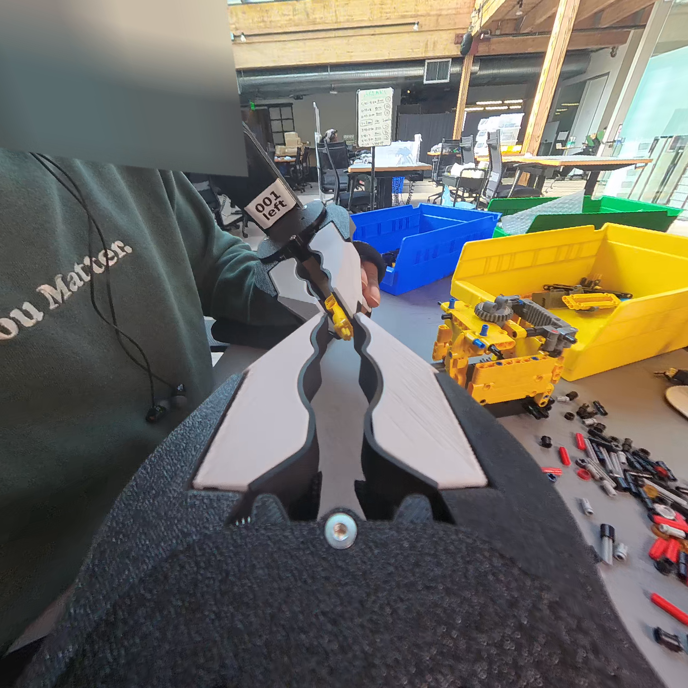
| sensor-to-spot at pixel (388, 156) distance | 265.5 cm |
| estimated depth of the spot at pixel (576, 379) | 31.6 cm |
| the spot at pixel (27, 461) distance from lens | 16.1 cm |
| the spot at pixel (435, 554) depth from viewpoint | 4.9 cm |
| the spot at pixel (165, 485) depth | 6.2 cm |
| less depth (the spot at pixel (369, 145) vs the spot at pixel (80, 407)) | the spot at pixel (80, 407) |
